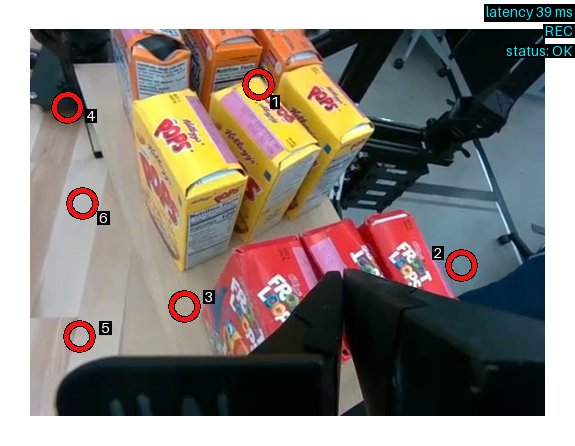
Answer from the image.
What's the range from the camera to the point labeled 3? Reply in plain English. I'd say 11.2 inches.
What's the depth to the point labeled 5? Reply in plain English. 15.0 inches.
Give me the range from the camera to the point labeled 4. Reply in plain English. Estimated at 18.6 inches.
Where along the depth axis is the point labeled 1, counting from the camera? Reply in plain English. Maybe 9.6 inches.
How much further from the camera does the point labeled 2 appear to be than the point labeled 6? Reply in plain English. By about 48.5 inches.
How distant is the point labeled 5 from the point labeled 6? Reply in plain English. Somewhere around 6.3 inches.
